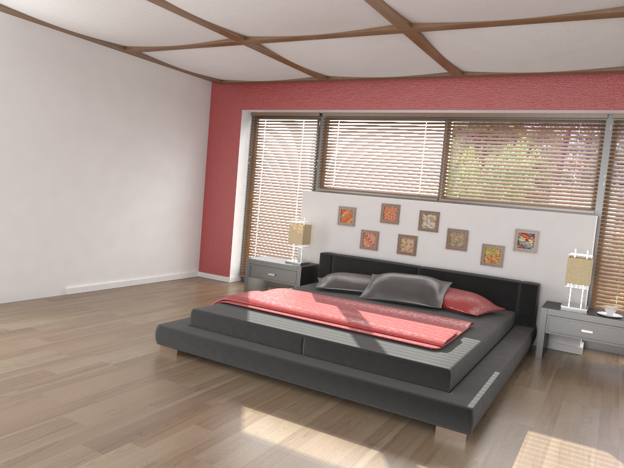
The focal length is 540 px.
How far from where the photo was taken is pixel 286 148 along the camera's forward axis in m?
6.40

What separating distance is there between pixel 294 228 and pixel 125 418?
10.7 feet

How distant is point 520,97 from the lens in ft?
16.2

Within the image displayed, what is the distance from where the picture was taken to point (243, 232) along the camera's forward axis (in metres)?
6.73

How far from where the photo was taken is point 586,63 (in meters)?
4.14

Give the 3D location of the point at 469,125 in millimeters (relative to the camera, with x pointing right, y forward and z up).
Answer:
(1576, 5406, 1082)

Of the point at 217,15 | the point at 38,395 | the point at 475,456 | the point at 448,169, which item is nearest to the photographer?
the point at 475,456

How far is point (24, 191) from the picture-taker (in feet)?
15.6

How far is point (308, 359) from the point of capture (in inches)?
129

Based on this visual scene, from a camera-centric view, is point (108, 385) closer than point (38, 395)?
No

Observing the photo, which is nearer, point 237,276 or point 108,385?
point 108,385

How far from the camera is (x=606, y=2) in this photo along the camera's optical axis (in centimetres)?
299

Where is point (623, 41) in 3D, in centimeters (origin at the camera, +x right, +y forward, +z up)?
(207, 359, 128)

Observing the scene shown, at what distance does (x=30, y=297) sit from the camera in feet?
16.2

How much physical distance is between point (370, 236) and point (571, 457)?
3.19 m

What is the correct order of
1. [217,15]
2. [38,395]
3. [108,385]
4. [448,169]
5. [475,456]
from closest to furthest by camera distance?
1. [475,456]
2. [38,395]
3. [108,385]
4. [217,15]
5. [448,169]

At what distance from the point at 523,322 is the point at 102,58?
15.3ft

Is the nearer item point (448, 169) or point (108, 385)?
point (108, 385)

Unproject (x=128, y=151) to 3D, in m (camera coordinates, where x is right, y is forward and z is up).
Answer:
(-1.94, 5.71, 0.87)

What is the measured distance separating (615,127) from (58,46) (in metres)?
5.01

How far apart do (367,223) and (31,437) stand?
3.82 meters

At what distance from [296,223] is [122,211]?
6.06 ft

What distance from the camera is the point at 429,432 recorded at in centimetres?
283
